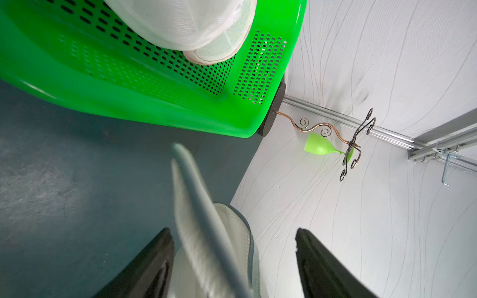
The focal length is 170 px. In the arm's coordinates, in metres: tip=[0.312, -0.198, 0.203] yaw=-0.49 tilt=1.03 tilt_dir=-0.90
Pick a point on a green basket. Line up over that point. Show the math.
Green basket: at (98, 84)
Going straight down, the gripper lands at: (75, 115)
Offset right in the picture: about 0.010 m
Offset up in the picture: about 0.054 m
Picture right, in the arm's axes = (cos(yaw), sin(yaw)) = (cos(-0.49), sin(-0.49)) = (0.882, -0.471)
Picture up, in the arm's axes = (-sin(yaw), cos(yaw)) = (0.471, 0.882)
Move = offset right * picture right + offset up * picture up = 0.010 * (0.882, -0.471) + 0.054 * (0.471, 0.882) = (0.034, 0.043) m
Target = tip + move = (0.312, -0.198) + (0.034, 0.043) = (0.346, -0.155) m
Distance to move = sqrt(0.034^2 + 0.043^2) = 0.055 m
Lined up before moving (within 0.02 m)? 0.055 >= 0.02, so no
